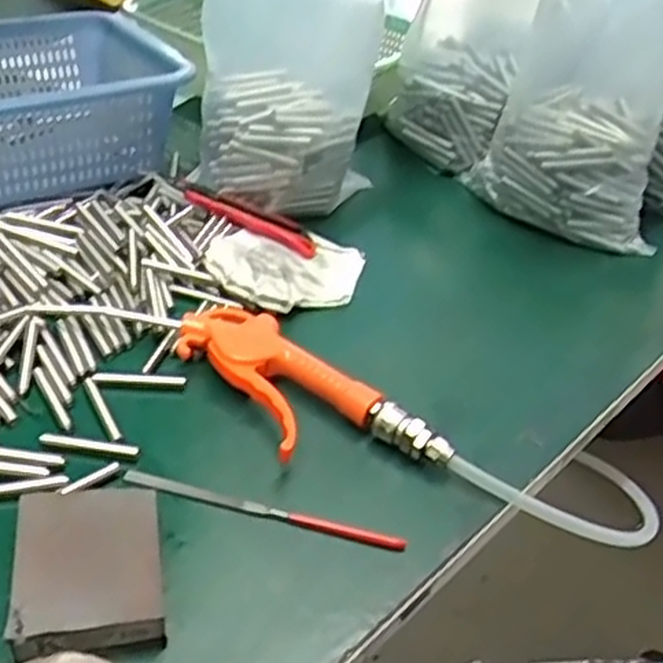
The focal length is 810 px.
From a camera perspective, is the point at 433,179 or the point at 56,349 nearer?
the point at 56,349

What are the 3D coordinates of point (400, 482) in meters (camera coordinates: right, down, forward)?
(0.040, 0.089, 0.479)

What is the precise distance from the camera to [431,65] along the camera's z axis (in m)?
0.750

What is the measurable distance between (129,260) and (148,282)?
1.18 inches

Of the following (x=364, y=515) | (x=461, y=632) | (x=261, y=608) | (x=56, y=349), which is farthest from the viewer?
(x=461, y=632)

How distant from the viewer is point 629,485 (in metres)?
0.615

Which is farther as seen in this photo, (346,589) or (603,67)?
(603,67)

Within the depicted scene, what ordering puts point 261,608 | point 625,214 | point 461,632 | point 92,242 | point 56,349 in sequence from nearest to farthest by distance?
point 261,608 → point 56,349 → point 92,242 → point 625,214 → point 461,632

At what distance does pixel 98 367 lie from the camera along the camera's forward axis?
522 mm

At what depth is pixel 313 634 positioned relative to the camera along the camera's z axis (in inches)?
15.32

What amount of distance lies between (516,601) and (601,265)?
0.863 metres

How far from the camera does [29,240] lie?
595 millimetres

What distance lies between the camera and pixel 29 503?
402mm

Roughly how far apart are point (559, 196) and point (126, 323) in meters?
0.373

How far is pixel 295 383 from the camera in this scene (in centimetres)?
51.4

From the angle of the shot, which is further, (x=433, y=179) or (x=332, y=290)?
(x=433, y=179)

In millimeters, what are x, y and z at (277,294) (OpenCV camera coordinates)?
(-39, -27, 580)

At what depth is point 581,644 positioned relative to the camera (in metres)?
1.398

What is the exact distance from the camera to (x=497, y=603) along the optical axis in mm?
1405

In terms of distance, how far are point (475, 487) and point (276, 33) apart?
0.387 meters

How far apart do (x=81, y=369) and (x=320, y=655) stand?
0.801 ft

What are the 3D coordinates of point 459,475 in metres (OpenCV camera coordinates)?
(0.074, 0.084, 0.476)

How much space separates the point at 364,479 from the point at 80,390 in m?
0.186
